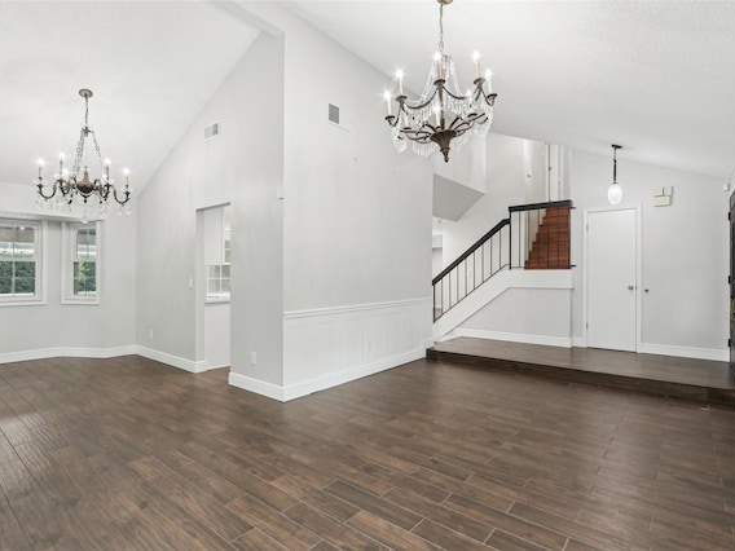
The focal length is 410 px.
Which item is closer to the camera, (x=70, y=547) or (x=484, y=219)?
(x=70, y=547)

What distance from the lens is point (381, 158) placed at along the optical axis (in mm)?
5362

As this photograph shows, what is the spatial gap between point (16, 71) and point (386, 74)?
4.01m

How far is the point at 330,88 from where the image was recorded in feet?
15.3

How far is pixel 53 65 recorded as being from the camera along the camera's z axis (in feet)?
13.6

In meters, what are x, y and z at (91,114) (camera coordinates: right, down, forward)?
(-3.27, -1.91, 4.88)

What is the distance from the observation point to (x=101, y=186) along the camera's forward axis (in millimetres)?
4593

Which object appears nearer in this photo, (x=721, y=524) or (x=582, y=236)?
(x=721, y=524)

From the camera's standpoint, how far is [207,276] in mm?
5690

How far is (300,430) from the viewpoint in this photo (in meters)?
3.45

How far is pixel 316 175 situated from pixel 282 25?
4.87ft

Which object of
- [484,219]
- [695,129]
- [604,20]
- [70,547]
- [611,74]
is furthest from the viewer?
[484,219]

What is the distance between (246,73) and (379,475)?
4349 mm

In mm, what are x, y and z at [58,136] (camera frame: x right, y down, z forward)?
(-3782, -1705, 5063)

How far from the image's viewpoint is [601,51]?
284 cm

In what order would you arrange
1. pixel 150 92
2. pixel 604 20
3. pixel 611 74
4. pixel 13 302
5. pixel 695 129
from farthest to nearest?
pixel 13 302, pixel 150 92, pixel 695 129, pixel 611 74, pixel 604 20

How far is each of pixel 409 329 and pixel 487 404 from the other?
2.00 meters

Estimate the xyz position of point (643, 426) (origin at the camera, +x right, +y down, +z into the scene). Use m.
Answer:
(2.38, 1.30, 3.53)

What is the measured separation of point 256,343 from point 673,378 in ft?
15.0

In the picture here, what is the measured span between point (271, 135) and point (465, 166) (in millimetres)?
4139

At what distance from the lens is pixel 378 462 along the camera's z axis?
2.86 metres

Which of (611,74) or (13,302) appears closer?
(611,74)

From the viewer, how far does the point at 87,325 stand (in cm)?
639
